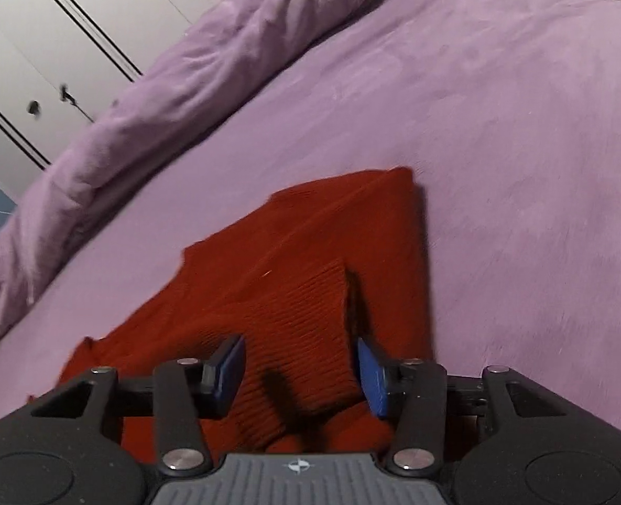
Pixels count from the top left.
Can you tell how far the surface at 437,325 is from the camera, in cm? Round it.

17cm

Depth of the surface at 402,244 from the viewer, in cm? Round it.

19cm

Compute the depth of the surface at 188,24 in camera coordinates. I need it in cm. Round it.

162cm

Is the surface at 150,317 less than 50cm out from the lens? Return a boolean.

true

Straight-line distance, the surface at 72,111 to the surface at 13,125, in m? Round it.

0.42m

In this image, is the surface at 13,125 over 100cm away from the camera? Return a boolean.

true

